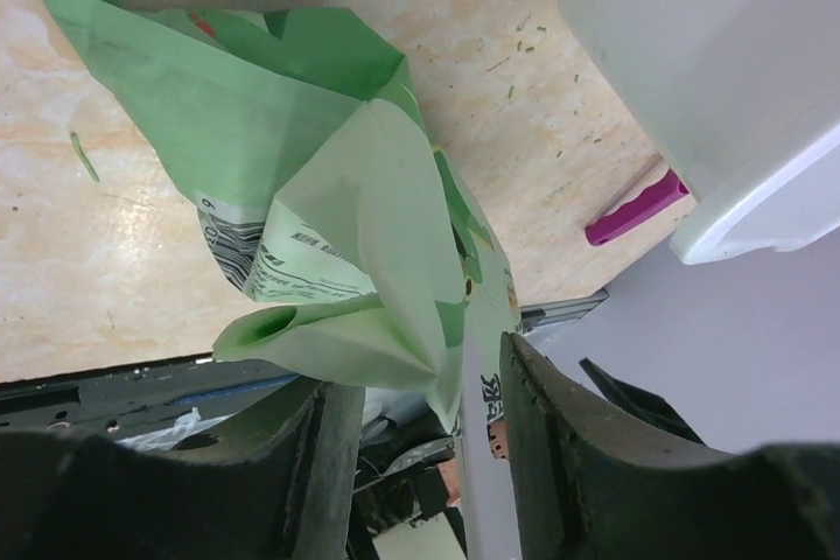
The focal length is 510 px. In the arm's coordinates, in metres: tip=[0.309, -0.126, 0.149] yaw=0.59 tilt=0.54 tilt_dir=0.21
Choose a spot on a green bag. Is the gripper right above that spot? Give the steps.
Green bag: at (268, 99)
Going straight down, the gripper lands at: (271, 68)
Offset right in the picture ≈ -0.010 m
Offset up in the picture ≈ 0.021 m, after correcting for the viewing angle (in raw pixels, the point is below the landing spot)
Picture right, in the arm's axes = (cos(yaw), sin(yaw)) = (cos(0.59), sin(0.59)) = (0.831, 0.556)
Picture up, in the arm's axes = (-sin(yaw), cos(yaw)) = (-0.556, 0.831)
Move = offset right × picture right + offset up × picture up = -0.010 × (0.831, 0.556) + 0.021 × (-0.556, 0.831) = (-0.020, 0.012) m
New position = tip + move = (0.309, -0.126) + (-0.020, 0.012) = (0.289, -0.114) m
Distance to move = √((-0.020)² + 0.012²) = 0.023 m
Lined up (within 0.02 m)? 0.023 ≥ 0.02, so no
